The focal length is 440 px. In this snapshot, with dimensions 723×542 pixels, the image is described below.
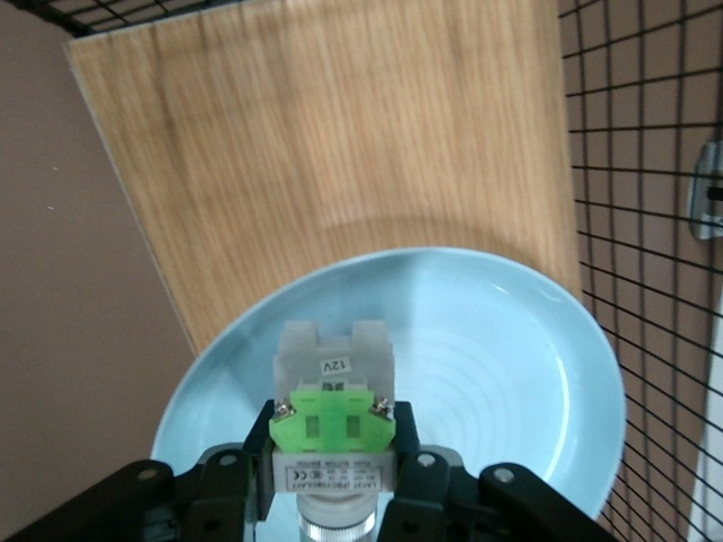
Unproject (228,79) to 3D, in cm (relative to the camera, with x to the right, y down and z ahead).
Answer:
(-4.2, -6.1, 13.5)

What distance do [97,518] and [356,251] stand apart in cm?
10.5

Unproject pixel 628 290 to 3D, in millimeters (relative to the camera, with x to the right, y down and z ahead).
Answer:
(231, 13, 381)

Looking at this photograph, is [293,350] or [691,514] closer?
[293,350]

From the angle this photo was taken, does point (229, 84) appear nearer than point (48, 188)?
Yes

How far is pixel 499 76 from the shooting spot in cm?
14.8

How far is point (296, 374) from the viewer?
0.424ft

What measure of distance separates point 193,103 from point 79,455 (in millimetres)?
311

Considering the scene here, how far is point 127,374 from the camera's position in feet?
1.028

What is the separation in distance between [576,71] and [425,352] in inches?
10.23

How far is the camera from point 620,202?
1.159 feet

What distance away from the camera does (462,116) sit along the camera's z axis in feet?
0.494

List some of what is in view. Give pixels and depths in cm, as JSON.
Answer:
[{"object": "red button", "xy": [333, 424], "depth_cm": 12.6}]

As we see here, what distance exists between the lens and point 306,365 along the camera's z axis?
0.425 feet

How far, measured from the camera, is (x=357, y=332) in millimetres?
136

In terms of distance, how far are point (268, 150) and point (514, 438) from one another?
0.158 meters

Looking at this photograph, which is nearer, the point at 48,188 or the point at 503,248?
the point at 503,248

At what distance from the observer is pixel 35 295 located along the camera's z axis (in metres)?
0.286
